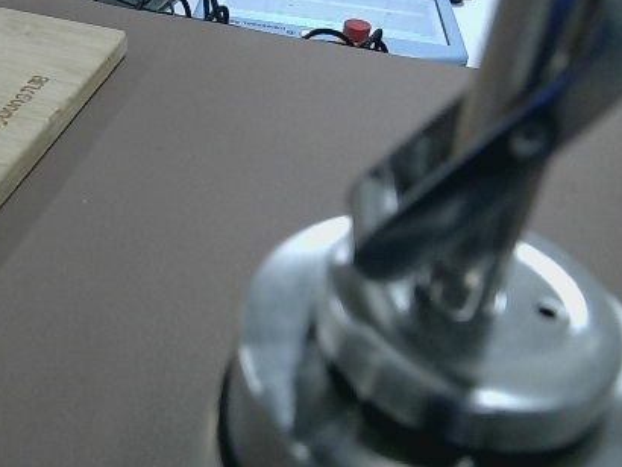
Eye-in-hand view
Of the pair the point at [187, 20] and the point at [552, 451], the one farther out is the point at [187, 20].
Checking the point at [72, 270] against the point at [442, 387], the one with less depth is the point at [442, 387].
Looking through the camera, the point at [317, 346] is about 153 mm away.
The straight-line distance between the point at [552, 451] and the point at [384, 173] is 65 mm.
